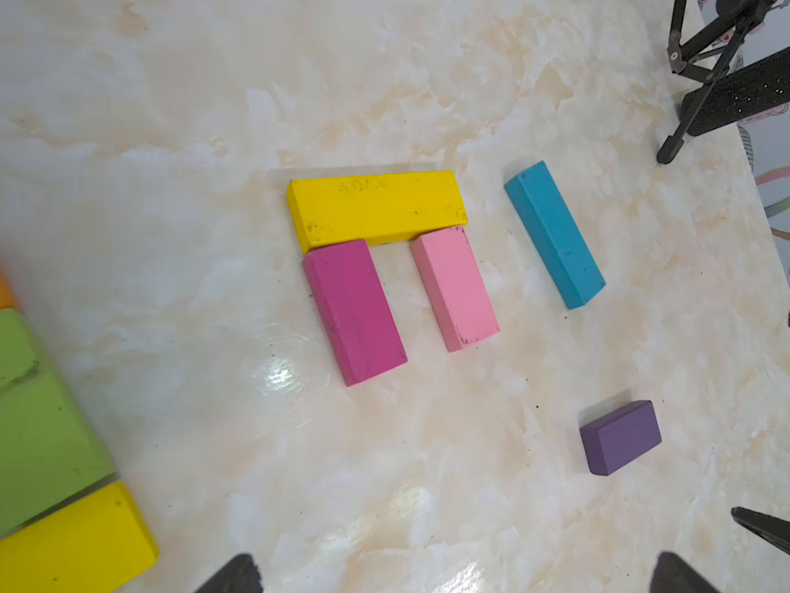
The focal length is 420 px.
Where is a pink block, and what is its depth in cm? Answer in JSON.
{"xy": [454, 288], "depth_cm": 22.2}
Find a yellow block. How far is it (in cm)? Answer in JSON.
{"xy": [376, 208], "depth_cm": 20.6}
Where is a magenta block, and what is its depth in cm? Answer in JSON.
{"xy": [354, 310], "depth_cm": 19.3}
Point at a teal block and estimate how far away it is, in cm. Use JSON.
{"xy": [556, 235], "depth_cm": 26.9}
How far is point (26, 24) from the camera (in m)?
0.159
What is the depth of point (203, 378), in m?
0.171
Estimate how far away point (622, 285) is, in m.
0.318
